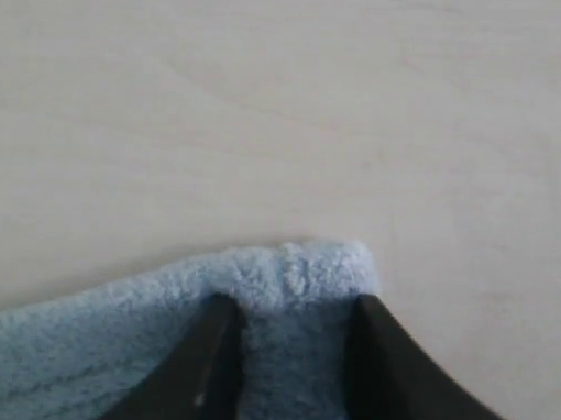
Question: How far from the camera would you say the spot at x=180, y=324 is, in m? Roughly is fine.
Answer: about 0.12 m

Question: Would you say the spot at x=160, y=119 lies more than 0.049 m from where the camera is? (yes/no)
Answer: yes

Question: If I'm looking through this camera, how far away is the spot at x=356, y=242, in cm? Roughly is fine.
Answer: about 12 cm

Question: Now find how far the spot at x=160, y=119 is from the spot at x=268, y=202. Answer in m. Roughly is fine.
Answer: about 0.03 m

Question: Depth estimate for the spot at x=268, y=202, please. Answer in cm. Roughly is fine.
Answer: about 12 cm

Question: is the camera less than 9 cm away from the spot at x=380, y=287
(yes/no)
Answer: no

